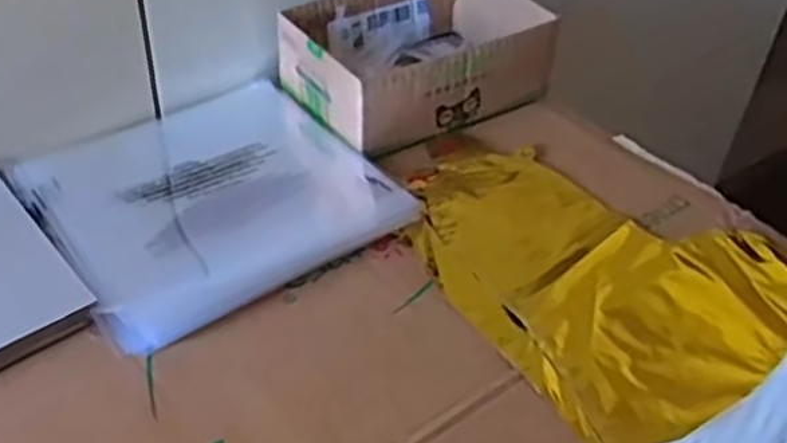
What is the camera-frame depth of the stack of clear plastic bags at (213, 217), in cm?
60.1
